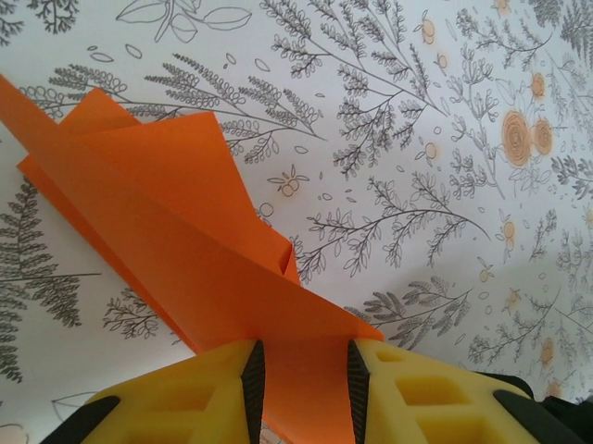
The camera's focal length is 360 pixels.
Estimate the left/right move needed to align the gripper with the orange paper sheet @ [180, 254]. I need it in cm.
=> left: 3.2 cm
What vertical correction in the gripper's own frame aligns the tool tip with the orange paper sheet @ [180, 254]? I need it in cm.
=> up: 2.4 cm
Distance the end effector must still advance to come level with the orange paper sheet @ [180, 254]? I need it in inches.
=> 0.4 in
